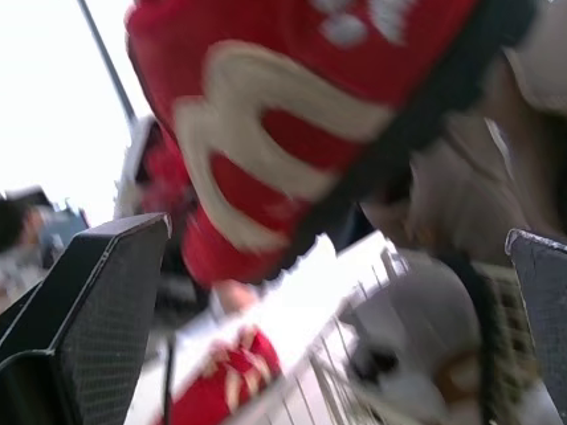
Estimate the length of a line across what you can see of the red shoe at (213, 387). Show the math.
Real size ≈ 5.3 cm
Endpoints: (202, 373), (233, 412)
Size in the image = √((233 - 202)² + (412 - 373)²) = 50 px
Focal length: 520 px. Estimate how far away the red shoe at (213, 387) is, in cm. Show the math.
Distance = focal length × real size / size in the image = 520 × 5.3 / 50 = 55.1 cm
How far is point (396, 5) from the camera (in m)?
0.11
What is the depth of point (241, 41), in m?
0.12
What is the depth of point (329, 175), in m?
0.13
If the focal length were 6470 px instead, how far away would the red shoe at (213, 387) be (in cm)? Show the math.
Distance = focal length × real size / size in the image = 6470 × 5.3 / 50 = 685.8 cm
